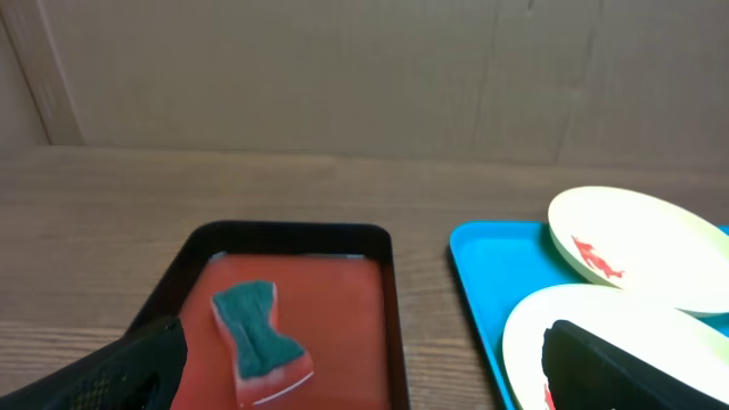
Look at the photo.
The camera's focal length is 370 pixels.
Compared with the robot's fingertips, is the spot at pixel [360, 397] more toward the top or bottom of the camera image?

bottom

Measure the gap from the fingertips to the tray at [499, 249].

340 mm

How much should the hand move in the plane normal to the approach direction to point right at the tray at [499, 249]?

right by 146 mm and down by 147 mm

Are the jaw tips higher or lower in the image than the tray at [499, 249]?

lower

